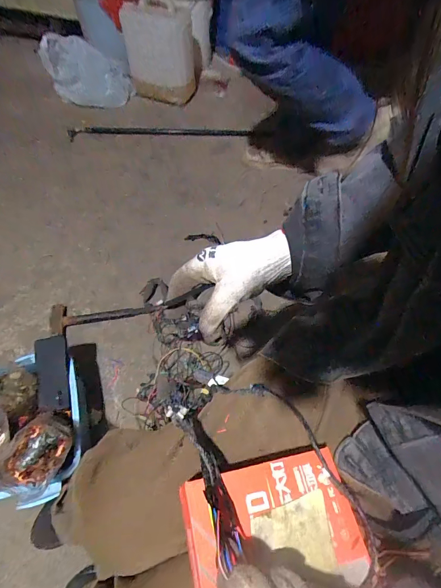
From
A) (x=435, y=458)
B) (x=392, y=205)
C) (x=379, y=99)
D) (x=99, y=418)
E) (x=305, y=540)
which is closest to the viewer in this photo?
(x=435, y=458)

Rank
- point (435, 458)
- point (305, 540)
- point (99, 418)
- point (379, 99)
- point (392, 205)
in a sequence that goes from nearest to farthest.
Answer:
point (435, 458), point (305, 540), point (392, 205), point (99, 418), point (379, 99)

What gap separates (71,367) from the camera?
734mm

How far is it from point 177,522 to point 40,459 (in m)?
0.346

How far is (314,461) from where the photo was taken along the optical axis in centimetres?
33.4

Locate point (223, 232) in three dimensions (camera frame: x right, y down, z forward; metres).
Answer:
(0.013, -0.251, 1.366)

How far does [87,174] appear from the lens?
3.974 ft

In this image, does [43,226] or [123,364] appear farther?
[43,226]

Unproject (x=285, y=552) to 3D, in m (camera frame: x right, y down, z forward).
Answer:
(0.056, 0.223, 0.287)

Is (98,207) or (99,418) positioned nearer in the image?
(99,418)

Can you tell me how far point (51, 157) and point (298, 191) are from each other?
0.927 m

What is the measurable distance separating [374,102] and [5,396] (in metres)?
1.168

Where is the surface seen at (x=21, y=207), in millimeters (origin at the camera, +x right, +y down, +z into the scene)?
(-648, -282, 1082)

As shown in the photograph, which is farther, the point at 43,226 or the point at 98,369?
the point at 43,226

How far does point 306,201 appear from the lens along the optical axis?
0.356 meters

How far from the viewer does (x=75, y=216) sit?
1.070 metres

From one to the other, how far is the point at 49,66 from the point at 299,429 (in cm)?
132.5

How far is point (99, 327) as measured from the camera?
3.019 ft

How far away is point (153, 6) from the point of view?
3.181 ft

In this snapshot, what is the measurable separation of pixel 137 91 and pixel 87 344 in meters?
0.973

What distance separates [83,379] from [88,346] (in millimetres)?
88

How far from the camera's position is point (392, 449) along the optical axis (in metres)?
0.316

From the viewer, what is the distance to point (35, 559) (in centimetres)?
69.9
